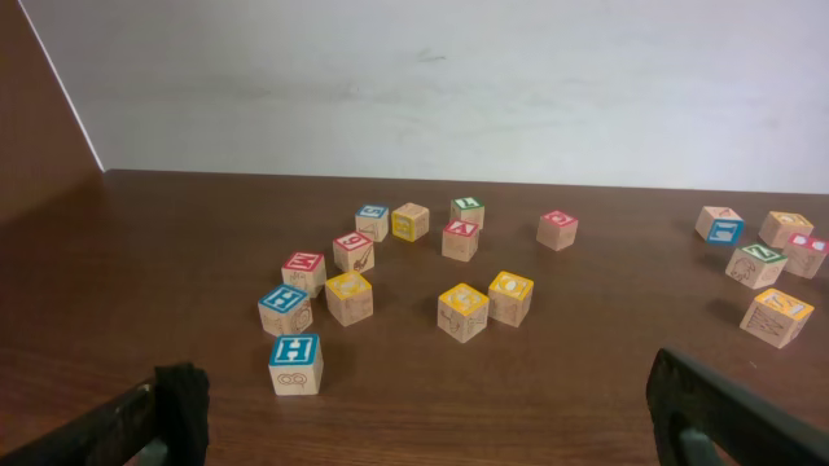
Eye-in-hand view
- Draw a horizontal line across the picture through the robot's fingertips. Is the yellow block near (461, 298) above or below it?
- above
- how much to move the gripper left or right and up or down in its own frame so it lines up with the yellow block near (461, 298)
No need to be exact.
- right 4 cm, down 13 cm
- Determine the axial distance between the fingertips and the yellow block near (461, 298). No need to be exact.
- around 21 cm
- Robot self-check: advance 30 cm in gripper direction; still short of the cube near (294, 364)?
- no
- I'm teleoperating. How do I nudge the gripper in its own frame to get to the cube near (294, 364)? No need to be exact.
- left 8 cm, down 13 cm, forward 14 cm
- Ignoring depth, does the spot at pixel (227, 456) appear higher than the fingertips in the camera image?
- no
